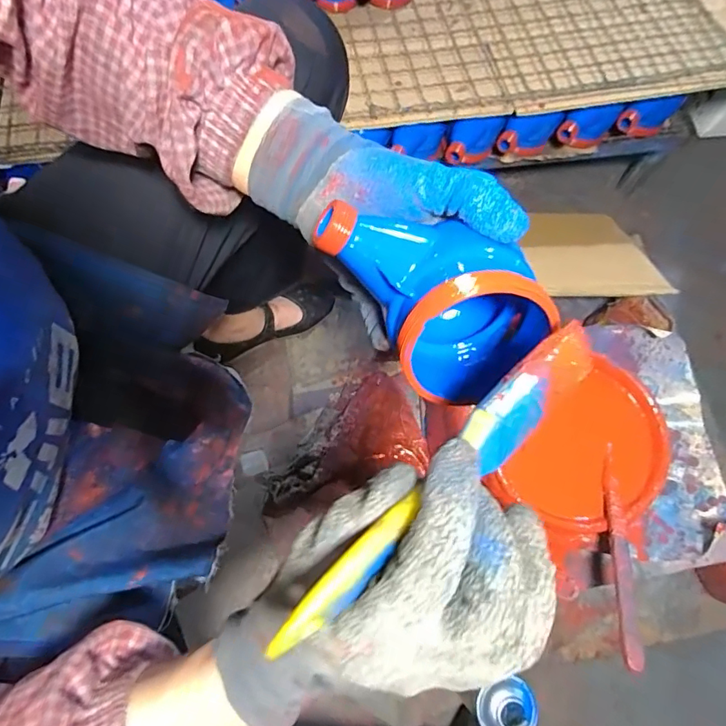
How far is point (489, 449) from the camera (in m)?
0.169
